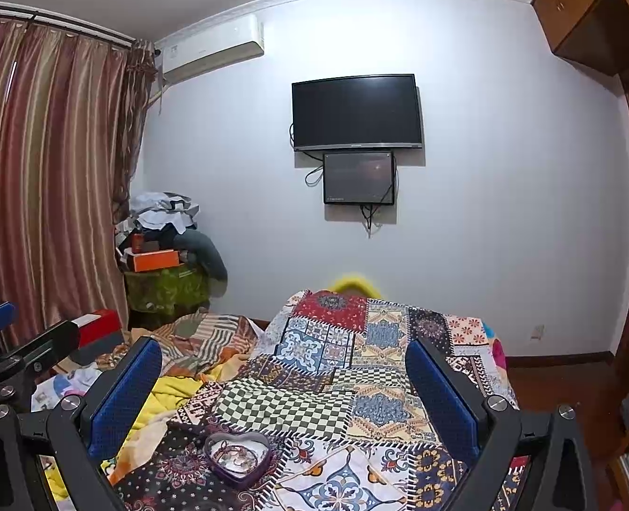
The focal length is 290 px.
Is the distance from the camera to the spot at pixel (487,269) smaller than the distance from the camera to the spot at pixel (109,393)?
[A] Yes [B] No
[B] No
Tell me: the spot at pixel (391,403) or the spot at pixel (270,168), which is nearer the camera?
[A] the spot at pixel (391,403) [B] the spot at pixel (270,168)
[A] the spot at pixel (391,403)
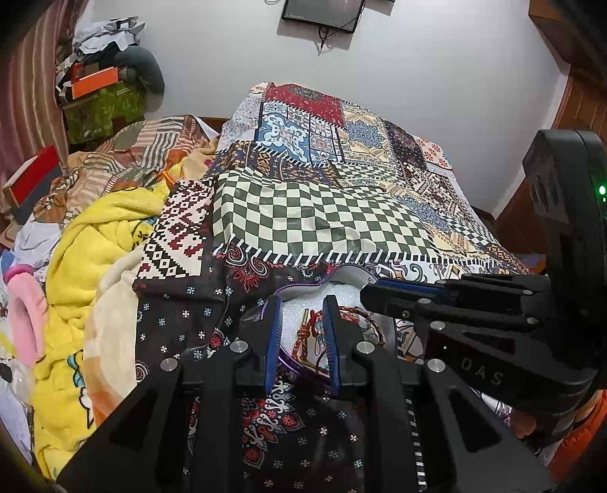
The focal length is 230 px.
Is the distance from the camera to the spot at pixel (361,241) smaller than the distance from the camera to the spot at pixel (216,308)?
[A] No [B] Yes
[A] No
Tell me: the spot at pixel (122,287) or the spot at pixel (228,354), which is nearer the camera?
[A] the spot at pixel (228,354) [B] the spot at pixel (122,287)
[A] the spot at pixel (228,354)
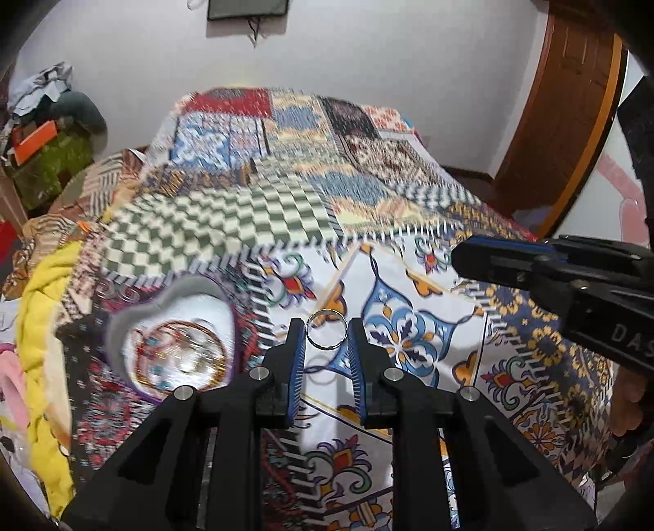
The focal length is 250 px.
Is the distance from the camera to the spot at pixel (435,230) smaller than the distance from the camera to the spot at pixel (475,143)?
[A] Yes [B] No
[A] Yes
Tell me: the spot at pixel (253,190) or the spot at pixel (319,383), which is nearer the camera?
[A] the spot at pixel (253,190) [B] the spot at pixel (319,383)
[B] the spot at pixel (319,383)
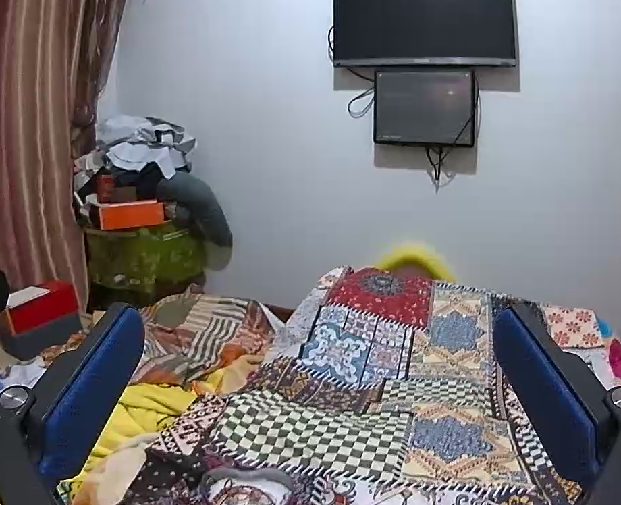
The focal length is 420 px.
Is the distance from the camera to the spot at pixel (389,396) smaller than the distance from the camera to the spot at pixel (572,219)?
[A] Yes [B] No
[A] Yes
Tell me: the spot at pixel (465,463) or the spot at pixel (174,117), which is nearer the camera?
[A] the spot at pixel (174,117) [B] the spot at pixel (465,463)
[B] the spot at pixel (465,463)
